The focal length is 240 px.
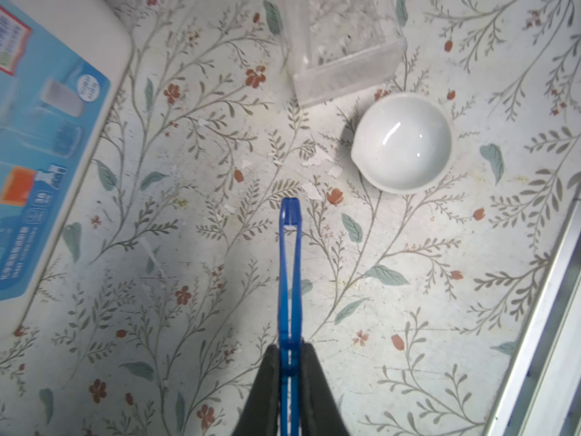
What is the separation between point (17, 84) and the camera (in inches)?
5.84

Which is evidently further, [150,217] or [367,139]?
[150,217]

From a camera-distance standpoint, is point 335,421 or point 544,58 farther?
point 544,58

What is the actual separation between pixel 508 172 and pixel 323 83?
0.482ft

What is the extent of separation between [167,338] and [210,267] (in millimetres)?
64

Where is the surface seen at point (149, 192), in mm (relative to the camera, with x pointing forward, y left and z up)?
(210, 122, 21)

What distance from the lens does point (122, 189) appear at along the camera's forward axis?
21.4 cm

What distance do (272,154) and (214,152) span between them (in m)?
0.050

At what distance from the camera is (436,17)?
191 mm

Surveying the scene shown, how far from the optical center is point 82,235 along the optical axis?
0.706 ft

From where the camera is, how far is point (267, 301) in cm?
19.2

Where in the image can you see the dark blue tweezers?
[289,271]

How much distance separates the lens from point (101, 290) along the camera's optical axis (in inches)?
8.24

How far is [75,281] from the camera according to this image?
21.3cm

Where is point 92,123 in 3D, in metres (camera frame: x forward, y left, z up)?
(0.202, 0.165, 0.074)

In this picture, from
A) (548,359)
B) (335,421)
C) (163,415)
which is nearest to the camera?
(335,421)

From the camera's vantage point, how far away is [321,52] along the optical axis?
7.84 inches

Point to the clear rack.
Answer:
(347, 56)

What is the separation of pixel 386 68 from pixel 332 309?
0.174 m
